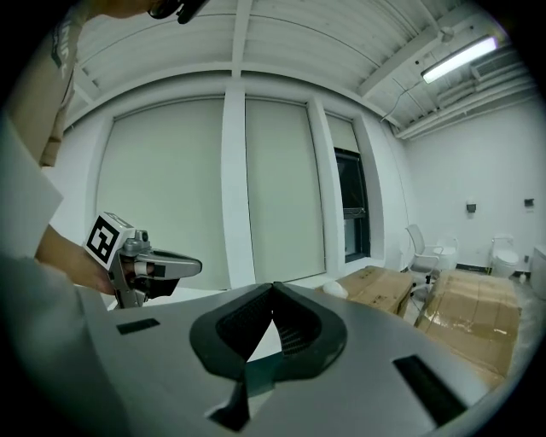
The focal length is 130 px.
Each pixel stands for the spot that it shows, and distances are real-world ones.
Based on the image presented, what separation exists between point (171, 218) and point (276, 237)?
3.238ft

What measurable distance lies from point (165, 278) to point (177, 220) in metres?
1.09

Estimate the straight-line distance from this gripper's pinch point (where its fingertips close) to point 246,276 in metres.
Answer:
1.00

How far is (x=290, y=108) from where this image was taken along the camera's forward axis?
1340mm

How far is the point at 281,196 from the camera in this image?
49.64 inches

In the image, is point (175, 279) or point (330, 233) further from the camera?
point (330, 233)

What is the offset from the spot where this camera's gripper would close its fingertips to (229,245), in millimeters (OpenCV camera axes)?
(-345, 156, 851)

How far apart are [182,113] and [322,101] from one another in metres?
1.74

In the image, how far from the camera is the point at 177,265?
0.17 metres

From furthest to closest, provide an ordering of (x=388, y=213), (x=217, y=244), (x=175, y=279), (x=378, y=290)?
(x=388, y=213) → (x=217, y=244) → (x=378, y=290) → (x=175, y=279)

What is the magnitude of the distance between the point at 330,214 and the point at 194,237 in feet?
4.33

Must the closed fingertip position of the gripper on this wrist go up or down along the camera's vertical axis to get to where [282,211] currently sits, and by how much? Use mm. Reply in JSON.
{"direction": "up", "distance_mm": 124}

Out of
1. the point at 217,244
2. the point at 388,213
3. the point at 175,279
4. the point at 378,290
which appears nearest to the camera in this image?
the point at 175,279

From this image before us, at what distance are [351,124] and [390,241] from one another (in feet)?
6.32

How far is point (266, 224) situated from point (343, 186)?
117.0cm

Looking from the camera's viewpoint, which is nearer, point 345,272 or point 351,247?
point 345,272

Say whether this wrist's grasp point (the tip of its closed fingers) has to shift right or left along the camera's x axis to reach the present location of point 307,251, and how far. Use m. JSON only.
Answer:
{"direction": "right", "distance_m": 0.355}

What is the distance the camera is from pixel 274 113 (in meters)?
1.28

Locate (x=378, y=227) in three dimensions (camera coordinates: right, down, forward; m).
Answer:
(1.444, 0.125, 1.512)

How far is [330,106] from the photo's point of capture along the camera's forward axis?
54.84 inches

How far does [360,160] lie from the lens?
1652 mm

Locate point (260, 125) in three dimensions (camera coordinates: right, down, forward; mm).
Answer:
(-152, -1027, 1234)

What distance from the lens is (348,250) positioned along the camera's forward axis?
170.7 centimetres

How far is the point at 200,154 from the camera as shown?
106.6 centimetres

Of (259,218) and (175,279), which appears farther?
(259,218)

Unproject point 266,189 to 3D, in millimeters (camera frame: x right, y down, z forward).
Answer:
(-76, -284, 1225)

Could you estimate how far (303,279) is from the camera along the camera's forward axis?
1274 mm
